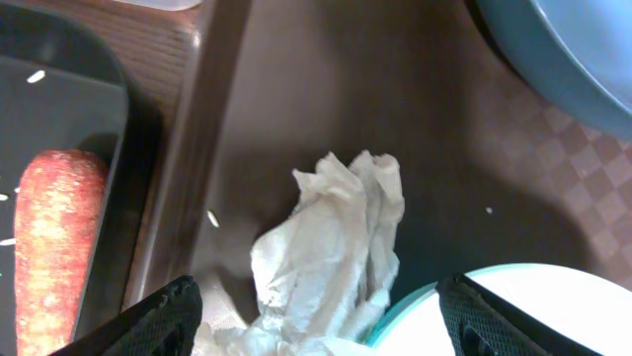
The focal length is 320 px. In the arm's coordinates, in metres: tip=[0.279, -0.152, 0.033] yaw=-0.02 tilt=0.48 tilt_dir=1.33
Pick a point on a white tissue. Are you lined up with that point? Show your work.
White tissue: pixel (326, 263)
Going straight down, the gripper lands at: (307, 267)
Error right in the picture ≈ 0.008 m
Error up in the picture ≈ 0.001 m
Picture right, in the arm's axes = (cos(yaw), sin(yaw)) = (cos(-0.02), sin(-0.02)) = (1.000, -0.020)
Picture up, in the arm's axes = (-sin(yaw), cos(yaw)) = (0.020, 1.000)
Move = error right × picture right + error up × picture up = 0.008 × (1.000, -0.020) + 0.001 × (0.020, 1.000) = (0.008, 0.001) m
Target = tip + move = (0.279, -0.152) + (0.008, 0.001) = (0.287, -0.151) m
Distance to move = √(0.008² + 0.001²) = 0.008 m
Lined up (within 0.02 m)? 0.008 < 0.02, so yes
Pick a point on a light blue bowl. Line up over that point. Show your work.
Light blue bowl: pixel (529, 23)
Going straight down, the gripper lands at: (307, 267)
Error right in the picture ≈ 0.067 m
Error up in the picture ≈ 0.083 m
Picture right, in the arm's axes = (cos(yaw), sin(yaw)) = (cos(-0.02), sin(-0.02)) = (1.000, -0.020)
Picture up, in the arm's axes = (-sin(yaw), cos(yaw)) = (0.020, 1.000)
Move = error right × picture right + error up × picture up = 0.067 × (1.000, -0.020) + 0.083 × (0.020, 1.000) = (0.069, 0.082) m
Target = tip + move = (0.279, -0.152) + (0.069, 0.082) = (0.348, -0.070) m
Distance to move = √(0.069² + 0.082²) = 0.107 m
Lined up before the move (within 0.02 m)? 0.107 ≥ 0.02, so no
